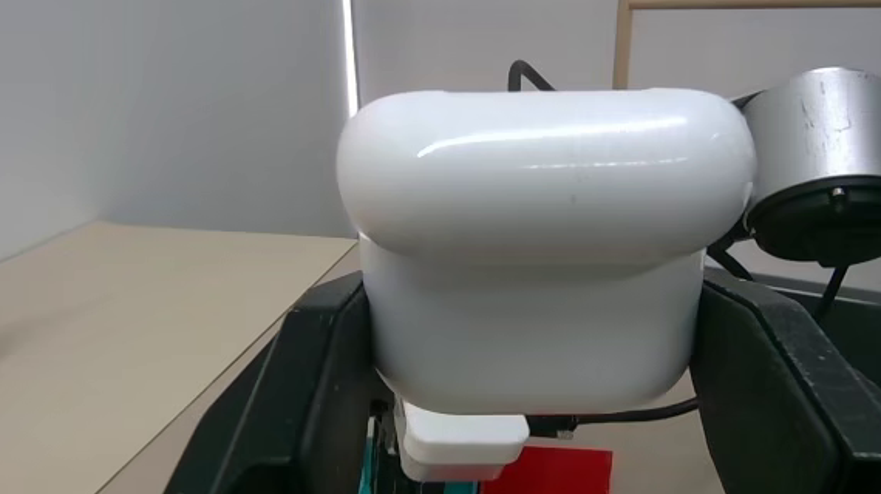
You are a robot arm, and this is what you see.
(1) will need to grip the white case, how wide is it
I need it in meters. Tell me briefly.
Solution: I'd put it at 0.046 metres.
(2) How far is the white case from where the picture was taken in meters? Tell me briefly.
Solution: Around 0.076 metres.
